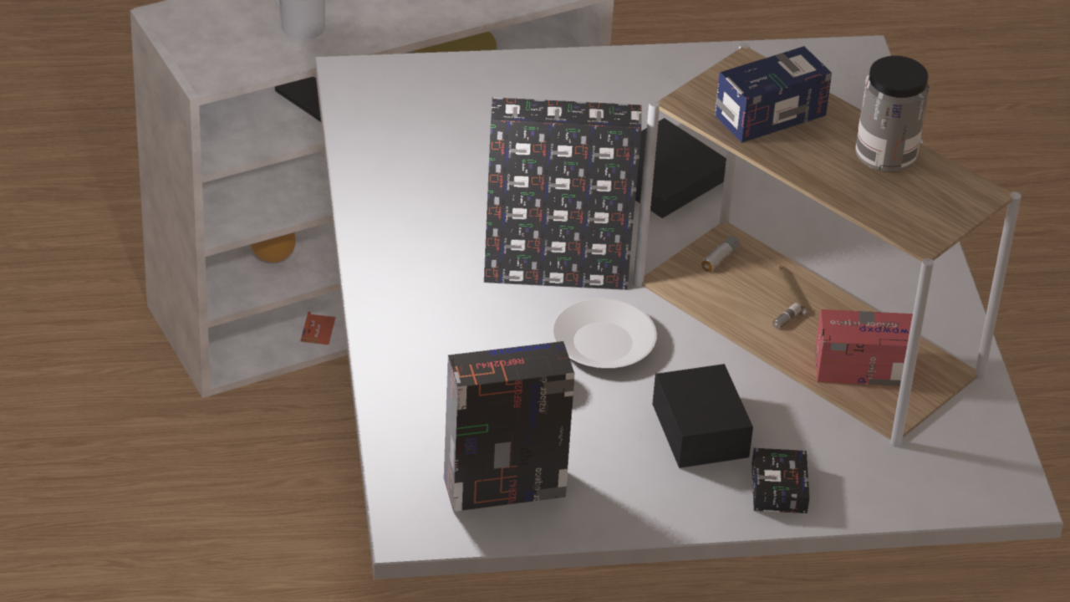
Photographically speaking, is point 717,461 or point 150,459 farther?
point 150,459

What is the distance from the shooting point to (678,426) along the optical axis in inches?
148.62

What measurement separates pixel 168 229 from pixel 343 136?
35.98 inches

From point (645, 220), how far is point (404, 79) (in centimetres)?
59.9

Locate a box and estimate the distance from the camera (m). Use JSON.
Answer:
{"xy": [772, 94], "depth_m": 3.782}

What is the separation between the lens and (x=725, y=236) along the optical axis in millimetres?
4156

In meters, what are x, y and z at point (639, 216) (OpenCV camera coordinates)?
(0.146, -0.117, 3.994)

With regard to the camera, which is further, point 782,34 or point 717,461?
point 782,34

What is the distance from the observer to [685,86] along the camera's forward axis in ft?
12.79

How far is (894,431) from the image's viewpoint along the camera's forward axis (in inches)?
150.84

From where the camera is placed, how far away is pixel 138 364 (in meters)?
5.29

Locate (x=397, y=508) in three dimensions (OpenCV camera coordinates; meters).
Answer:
(-0.178, 0.269, 3.719)

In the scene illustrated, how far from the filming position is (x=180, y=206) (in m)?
5.02

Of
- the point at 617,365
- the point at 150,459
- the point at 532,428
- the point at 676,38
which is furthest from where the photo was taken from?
the point at 676,38

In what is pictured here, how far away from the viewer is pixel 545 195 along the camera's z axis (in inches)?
155.75

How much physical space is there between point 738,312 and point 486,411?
55.8 centimetres

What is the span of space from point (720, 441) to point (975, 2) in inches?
108.01

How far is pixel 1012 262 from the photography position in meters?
5.63
